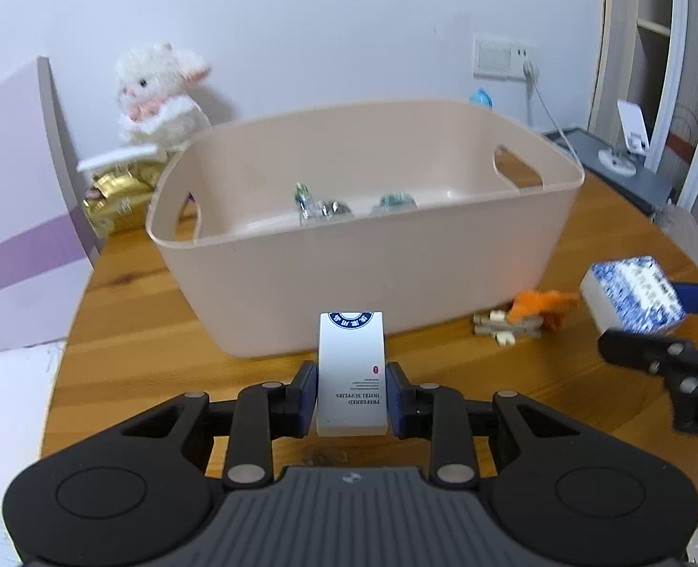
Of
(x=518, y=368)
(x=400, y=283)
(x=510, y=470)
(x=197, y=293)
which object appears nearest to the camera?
(x=510, y=470)

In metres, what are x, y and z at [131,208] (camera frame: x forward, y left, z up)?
(0.386, 0.277, 0.095)

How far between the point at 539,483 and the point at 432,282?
0.567ft

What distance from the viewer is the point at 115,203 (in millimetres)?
381

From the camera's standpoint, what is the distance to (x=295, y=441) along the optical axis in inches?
8.27

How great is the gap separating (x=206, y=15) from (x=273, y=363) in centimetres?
54.8

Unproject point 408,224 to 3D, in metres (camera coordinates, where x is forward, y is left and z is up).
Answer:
(0.179, -0.030, 0.030)

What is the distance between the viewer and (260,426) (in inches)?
3.09

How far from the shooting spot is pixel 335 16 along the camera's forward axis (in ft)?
1.58

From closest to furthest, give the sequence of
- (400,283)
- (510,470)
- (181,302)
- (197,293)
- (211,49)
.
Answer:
1. (510,470)
2. (197,293)
3. (400,283)
4. (181,302)
5. (211,49)

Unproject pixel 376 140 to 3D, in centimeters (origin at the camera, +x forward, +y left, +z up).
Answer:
(34.9, -2.8, 14.8)

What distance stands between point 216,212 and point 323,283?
0.19 metres

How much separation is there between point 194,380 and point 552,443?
246mm

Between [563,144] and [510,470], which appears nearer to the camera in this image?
[510,470]

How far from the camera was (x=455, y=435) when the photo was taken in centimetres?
7.4

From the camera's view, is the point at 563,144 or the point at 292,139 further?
the point at 563,144

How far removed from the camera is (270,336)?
229 millimetres

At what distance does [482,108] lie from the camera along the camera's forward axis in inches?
12.38

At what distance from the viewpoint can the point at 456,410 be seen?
3.45 inches

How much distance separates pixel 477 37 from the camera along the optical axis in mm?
546

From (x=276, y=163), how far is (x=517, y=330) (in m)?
0.27

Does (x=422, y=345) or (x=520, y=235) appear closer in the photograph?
(x=520, y=235)

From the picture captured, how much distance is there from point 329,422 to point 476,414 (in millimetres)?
64
